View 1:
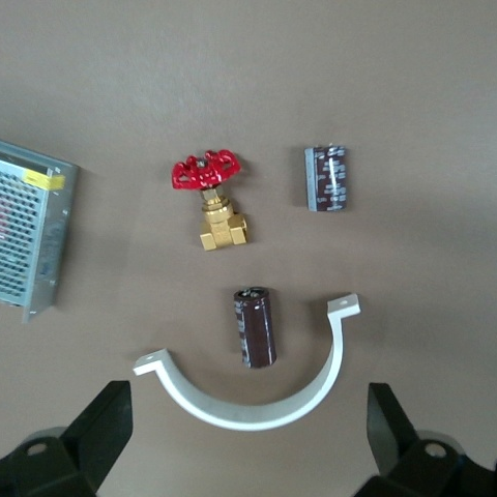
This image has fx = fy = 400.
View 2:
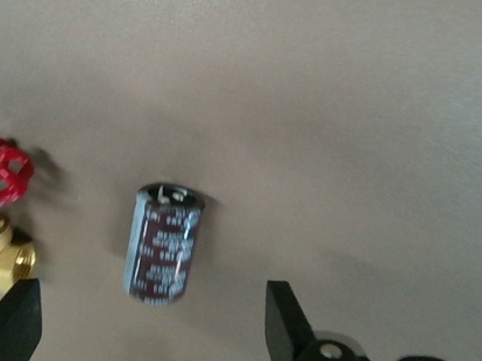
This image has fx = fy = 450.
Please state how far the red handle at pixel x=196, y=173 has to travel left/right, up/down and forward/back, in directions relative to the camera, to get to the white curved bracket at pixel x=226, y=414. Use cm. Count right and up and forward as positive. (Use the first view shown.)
+1.1, -20.1, +8.3
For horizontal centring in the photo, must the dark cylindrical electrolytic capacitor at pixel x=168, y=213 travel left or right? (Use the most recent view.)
right
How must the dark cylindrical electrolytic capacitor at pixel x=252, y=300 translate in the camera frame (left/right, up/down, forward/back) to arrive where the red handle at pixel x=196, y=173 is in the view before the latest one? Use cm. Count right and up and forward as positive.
-3.7, +9.3, -4.1
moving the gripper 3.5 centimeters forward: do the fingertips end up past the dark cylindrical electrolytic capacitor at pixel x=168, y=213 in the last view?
yep
